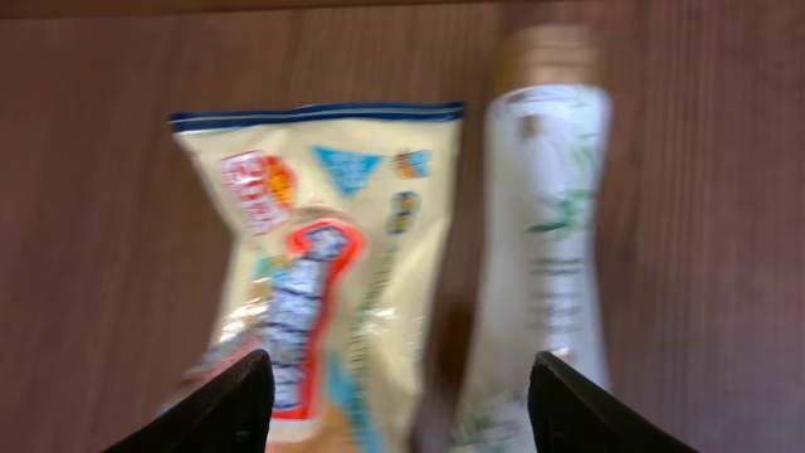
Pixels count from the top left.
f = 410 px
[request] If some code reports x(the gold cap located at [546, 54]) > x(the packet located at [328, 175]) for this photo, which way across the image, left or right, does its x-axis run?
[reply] Right.
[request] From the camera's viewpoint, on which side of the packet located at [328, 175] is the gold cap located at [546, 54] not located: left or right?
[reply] Left.
